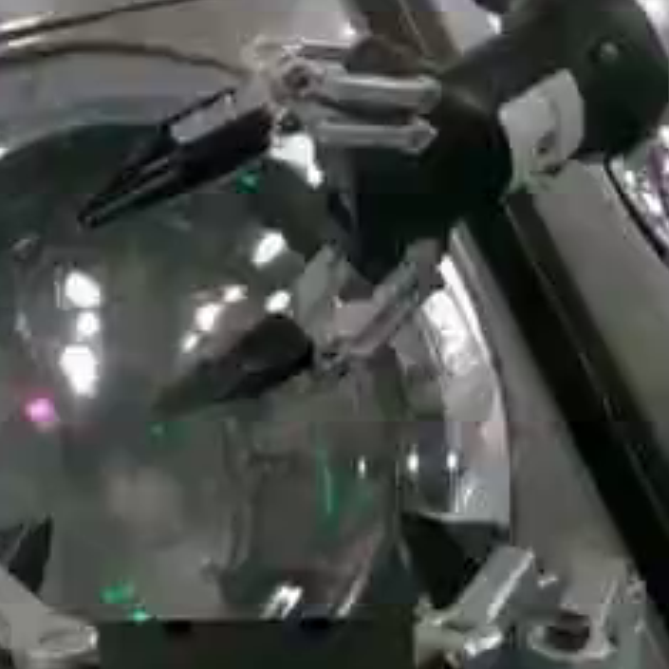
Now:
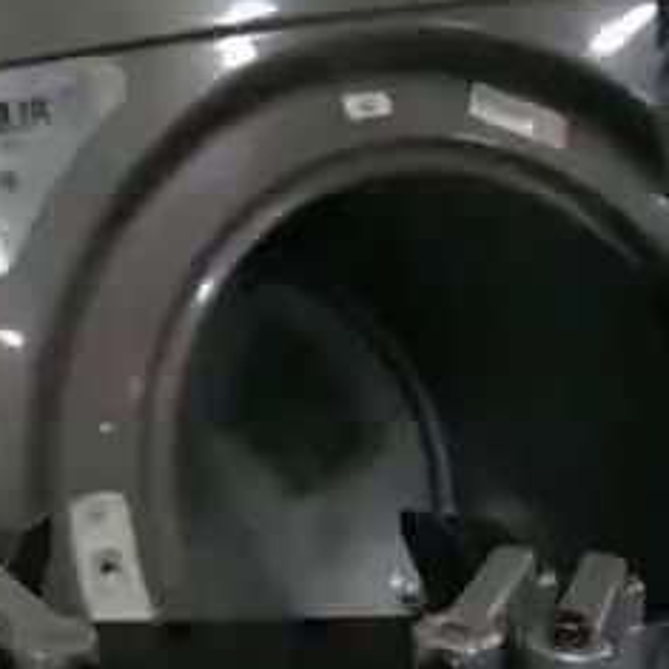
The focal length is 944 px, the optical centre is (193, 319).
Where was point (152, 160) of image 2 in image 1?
out of view
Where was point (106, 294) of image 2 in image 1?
out of view
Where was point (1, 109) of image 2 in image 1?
out of view
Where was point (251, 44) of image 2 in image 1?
out of view
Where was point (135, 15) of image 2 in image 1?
out of view
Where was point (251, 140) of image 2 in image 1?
out of view
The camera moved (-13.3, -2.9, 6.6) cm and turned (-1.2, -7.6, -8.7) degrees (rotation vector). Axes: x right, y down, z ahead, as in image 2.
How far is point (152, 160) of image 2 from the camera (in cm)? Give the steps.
Same point in image 1: out of view, so can't triangulate
Depth ≈ 59.5 cm
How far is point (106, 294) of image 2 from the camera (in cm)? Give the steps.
Same point in image 1: out of view, so can't triangulate
Depth ≈ 56.3 cm
